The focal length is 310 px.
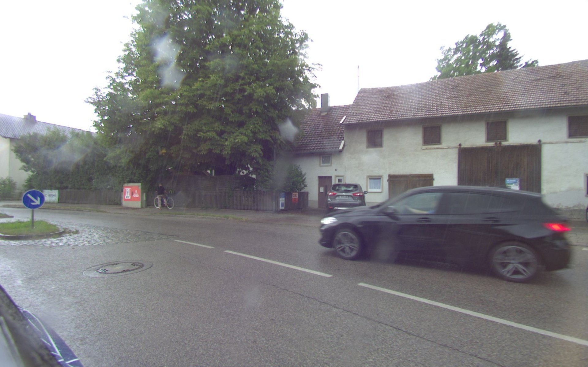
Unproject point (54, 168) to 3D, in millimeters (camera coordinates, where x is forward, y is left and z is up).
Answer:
(23821, 18333, 1083)

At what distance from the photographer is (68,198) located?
23717mm

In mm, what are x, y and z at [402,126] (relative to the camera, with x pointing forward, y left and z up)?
(17725, -6567, 3182)

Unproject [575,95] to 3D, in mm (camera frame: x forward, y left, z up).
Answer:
(14519, -13586, 4012)

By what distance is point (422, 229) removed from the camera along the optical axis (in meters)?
5.22

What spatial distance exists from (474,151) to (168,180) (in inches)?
705

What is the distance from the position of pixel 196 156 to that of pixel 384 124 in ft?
35.7

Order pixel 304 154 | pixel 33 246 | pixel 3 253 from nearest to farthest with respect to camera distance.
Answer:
pixel 3 253 < pixel 33 246 < pixel 304 154

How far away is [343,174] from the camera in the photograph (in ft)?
62.5

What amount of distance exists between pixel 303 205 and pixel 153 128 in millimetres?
9466

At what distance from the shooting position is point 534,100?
49.7ft

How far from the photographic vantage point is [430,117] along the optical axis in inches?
639

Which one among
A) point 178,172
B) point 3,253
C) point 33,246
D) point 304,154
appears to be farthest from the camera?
point 178,172

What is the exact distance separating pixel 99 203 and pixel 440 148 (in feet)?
75.6

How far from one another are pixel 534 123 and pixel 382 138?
733 cm

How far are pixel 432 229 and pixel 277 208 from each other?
11.0 metres

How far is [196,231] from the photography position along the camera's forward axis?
10.1 metres

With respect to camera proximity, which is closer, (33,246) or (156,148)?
(33,246)

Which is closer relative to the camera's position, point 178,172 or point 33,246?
point 33,246

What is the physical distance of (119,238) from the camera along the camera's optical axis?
8662mm

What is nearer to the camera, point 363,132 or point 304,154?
point 363,132

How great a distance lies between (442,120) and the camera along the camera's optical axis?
16873 millimetres

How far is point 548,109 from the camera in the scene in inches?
590
